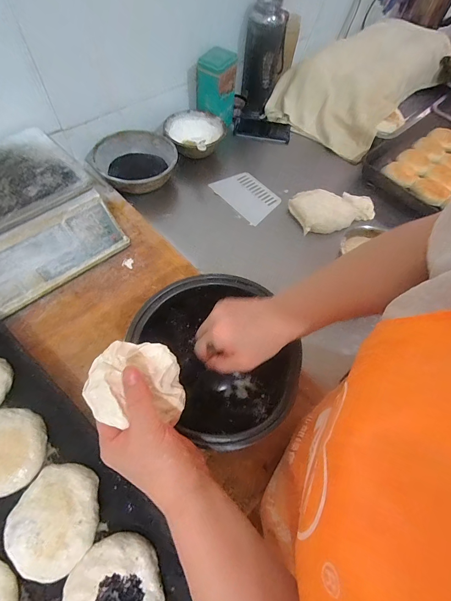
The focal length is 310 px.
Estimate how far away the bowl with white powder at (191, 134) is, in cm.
84.2
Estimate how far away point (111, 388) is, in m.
0.29
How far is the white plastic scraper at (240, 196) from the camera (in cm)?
81.0
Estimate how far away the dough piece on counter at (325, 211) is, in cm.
78.6
